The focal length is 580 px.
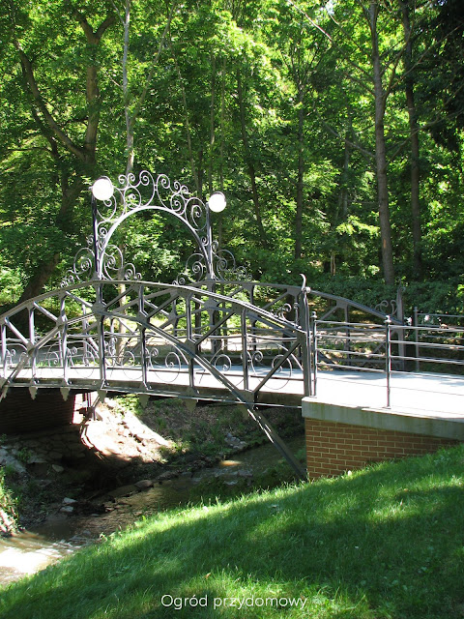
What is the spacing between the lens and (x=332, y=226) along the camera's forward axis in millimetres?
20438

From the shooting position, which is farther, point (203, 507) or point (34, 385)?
point (34, 385)

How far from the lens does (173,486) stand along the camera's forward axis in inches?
455

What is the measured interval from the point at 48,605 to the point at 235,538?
4.72ft

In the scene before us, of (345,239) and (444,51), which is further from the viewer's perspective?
(345,239)

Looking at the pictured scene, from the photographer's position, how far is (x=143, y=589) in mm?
3875

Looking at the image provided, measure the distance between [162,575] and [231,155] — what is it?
14776 millimetres

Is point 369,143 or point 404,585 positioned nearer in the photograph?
point 404,585

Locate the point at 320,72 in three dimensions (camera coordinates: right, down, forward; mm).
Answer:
(2612, -7009, 17109)

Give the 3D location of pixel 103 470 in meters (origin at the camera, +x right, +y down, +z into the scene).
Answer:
(-2.73, 3.43, 12.34)

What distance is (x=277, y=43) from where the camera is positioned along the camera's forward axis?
1636 cm

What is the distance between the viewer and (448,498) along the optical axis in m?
4.41

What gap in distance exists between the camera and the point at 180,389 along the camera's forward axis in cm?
830

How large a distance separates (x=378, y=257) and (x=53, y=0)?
1335 cm

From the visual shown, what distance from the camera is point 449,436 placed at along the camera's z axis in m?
5.93

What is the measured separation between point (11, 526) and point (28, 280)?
38.8ft

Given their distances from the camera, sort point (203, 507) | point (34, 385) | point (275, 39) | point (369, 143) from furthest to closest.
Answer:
point (369, 143), point (275, 39), point (34, 385), point (203, 507)

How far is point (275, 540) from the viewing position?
171 inches

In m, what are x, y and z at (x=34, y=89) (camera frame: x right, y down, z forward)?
(-6.06, -6.74, 17.77)

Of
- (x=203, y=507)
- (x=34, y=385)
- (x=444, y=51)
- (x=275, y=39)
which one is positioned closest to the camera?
(x=203, y=507)

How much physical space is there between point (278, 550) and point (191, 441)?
10.2 metres

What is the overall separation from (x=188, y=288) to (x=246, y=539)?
3.97 meters

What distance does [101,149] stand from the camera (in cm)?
1869
